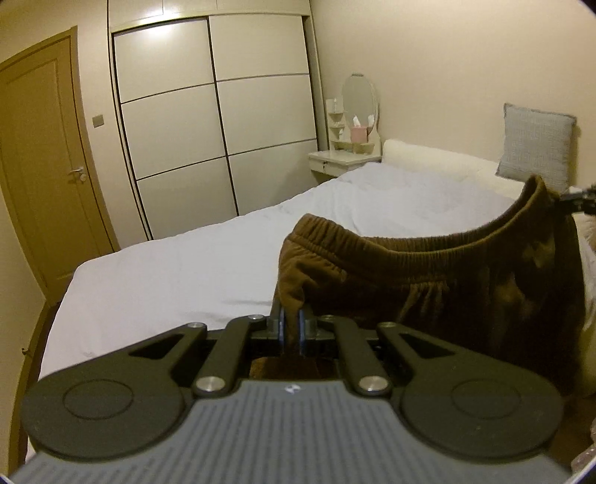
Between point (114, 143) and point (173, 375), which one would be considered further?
point (114, 143)

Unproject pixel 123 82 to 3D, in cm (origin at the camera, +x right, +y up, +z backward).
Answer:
(-157.5, 143.5, -181.1)

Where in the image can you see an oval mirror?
(359, 101)

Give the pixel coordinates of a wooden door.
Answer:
(44, 164)

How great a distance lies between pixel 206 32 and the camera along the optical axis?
76.81 inches

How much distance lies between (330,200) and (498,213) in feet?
2.63

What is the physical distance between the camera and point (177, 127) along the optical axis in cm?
221.9

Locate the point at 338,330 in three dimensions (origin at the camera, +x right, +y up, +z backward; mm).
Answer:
(15, -32, -95)

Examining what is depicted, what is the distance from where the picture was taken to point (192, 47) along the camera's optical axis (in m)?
1.97

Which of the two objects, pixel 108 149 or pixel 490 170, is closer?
pixel 490 170

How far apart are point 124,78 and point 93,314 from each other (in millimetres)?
2205

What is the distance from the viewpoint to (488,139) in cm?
123.9

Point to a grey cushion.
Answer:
(536, 145)

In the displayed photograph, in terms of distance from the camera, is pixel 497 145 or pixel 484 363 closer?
pixel 484 363

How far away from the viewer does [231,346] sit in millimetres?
81

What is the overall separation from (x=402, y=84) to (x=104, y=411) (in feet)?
7.21

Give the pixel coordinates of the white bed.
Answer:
(167,276)

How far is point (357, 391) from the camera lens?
6.0 cm

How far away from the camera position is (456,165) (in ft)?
4.39

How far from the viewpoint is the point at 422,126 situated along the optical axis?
167.5 cm

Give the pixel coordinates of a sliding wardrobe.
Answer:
(216, 123)

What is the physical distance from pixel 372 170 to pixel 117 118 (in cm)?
219.0
